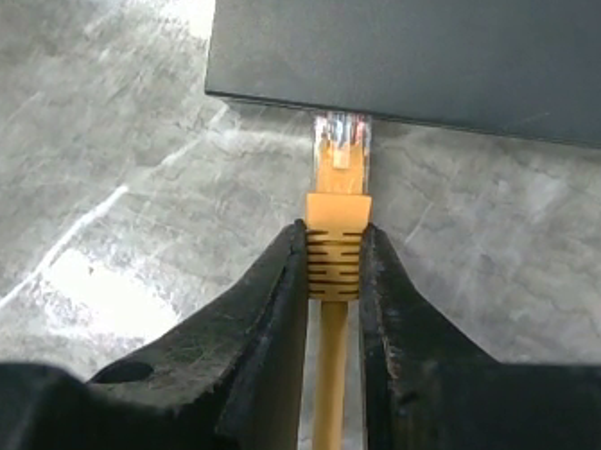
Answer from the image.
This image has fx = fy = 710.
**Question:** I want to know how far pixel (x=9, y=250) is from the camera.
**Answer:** 16 centimeters.

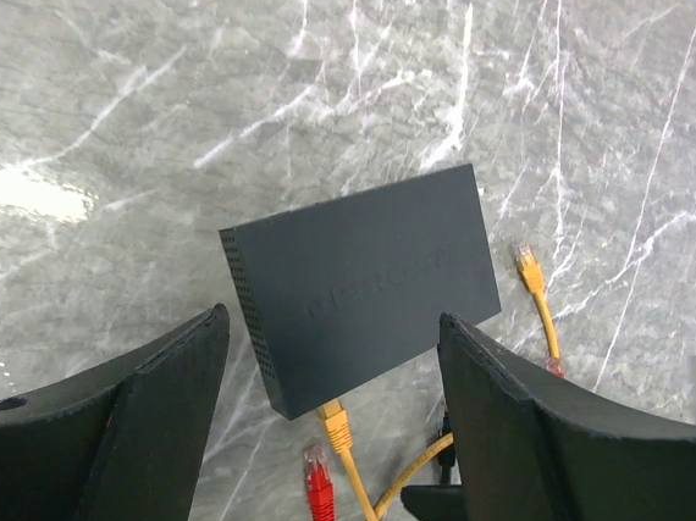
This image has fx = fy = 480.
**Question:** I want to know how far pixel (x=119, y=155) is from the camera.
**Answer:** 22 centimeters.

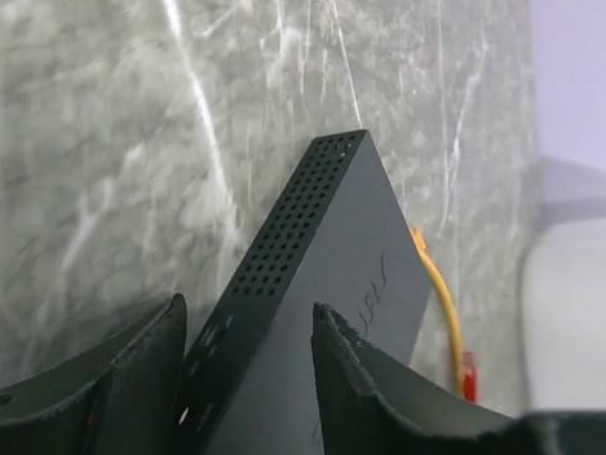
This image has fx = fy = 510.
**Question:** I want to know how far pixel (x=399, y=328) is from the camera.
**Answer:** 22 centimeters.

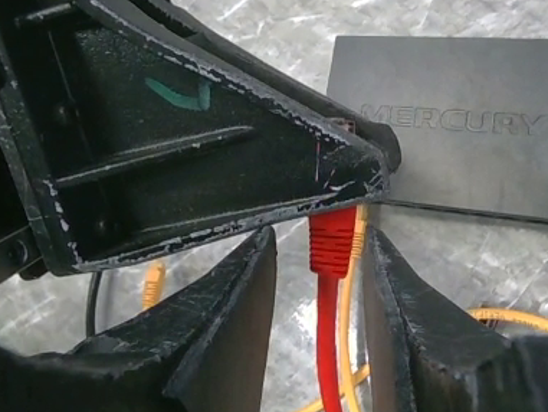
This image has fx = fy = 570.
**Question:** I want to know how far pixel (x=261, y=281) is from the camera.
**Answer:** 12 centimeters.

